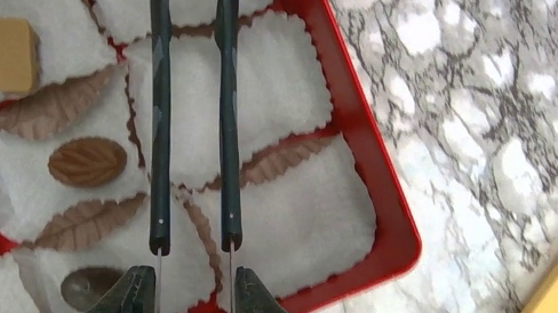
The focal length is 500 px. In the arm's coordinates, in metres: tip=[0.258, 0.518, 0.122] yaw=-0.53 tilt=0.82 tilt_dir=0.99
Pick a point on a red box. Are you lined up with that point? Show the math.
Red box: at (365, 200)
Going straight down, the gripper lands at: (194, 244)
Error right in the image ≈ 0.081 m
Error up in the image ≈ 0.020 m
Image right, in the arm's axes = (cos(yaw), sin(yaw)) = (cos(-0.53), sin(-0.53)) = (0.863, -0.506)
Image up, in the arm's axes = (-sin(yaw), cos(yaw)) = (0.506, 0.863)
Move = error right × image right + error up × image up = 0.081 × (0.863, -0.506) + 0.020 × (0.506, 0.863) = (0.080, -0.024) m
Goal = tip + move = (0.258, 0.518) + (0.080, -0.024) = (0.338, 0.494) m
Distance to move = √(0.080² + (-0.024)²) = 0.084 m
Lined up (within 0.02 m)? 0.084 ≥ 0.02, so no
